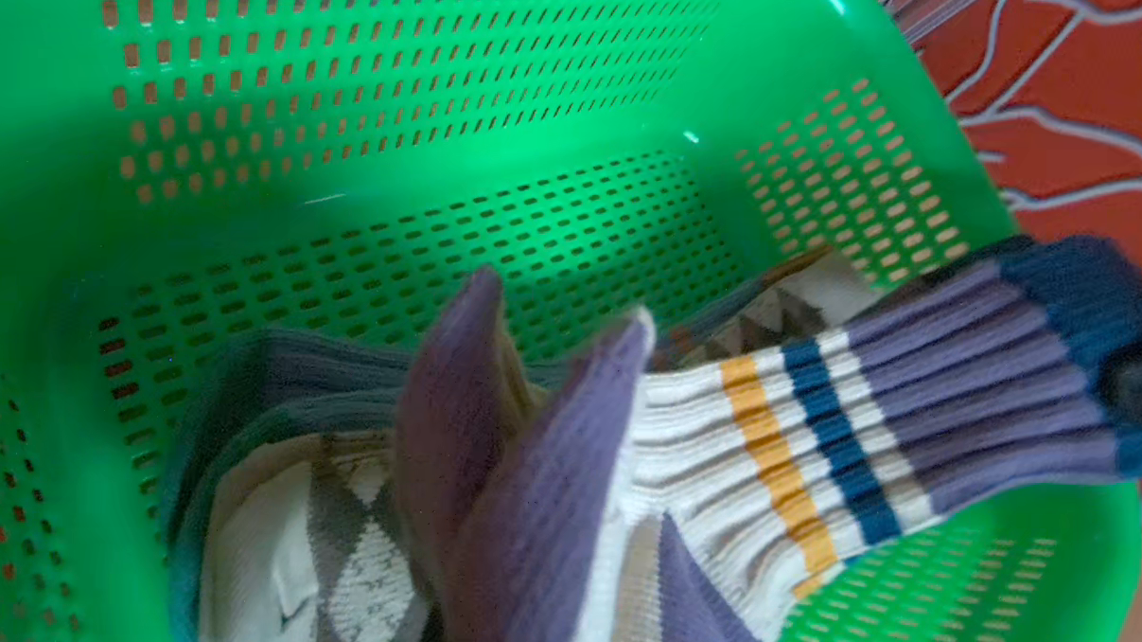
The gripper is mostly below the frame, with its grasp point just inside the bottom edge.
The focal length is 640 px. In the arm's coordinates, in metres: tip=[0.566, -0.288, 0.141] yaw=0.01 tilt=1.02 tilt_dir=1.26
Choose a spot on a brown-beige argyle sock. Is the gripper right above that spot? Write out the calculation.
Brown-beige argyle sock: pixel (339, 612)
Going straight down, the gripper lands at: (345, 632)
Error right in the image ≈ -0.002 m
Error up in the image ≈ 0.004 m
Image right, in the arm's axes = (cos(yaw), sin(yaw)) = (cos(0.01), sin(0.01)) = (1.000, 0.010)
Image up, in the arm's axes = (-sin(yaw), cos(yaw)) = (-0.010, 1.000)
Move = error right × image right + error up × image up = -0.002 × (1.000, 0.010) + 0.004 × (-0.010, 1.000) = (-0.002, 0.004) m
Target = tip + move = (0.566, -0.288) + (-0.002, 0.004) = (0.564, -0.284) m
Length of the move = √((-0.002)² + 0.004²) = 0.004 m
Lined up (within 0.02 m)? 0.004 < 0.02, so yes
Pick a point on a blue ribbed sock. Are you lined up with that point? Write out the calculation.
Blue ribbed sock: pixel (279, 385)
Going straight down, the gripper lands at: (345, 632)
Error right in the image ≈ -0.020 m
Error up in the image ≈ 0.061 m
Image right, in the arm's axes = (cos(yaw), sin(yaw)) = (cos(0.01), sin(0.01)) = (1.000, 0.010)
Image up, in the arm's axes = (-sin(yaw), cos(yaw)) = (-0.010, 1.000)
Move = error right × image right + error up × image up = -0.020 × (1.000, 0.010) + 0.061 × (-0.010, 1.000) = (-0.021, 0.061) m
Target = tip + move = (0.566, -0.288) + (-0.021, 0.061) = (0.545, -0.227) m
Length of the move = √((-0.021)² + 0.061²) = 0.065 m
Lined up (within 0.02 m)? 0.065 ≥ 0.02, so no
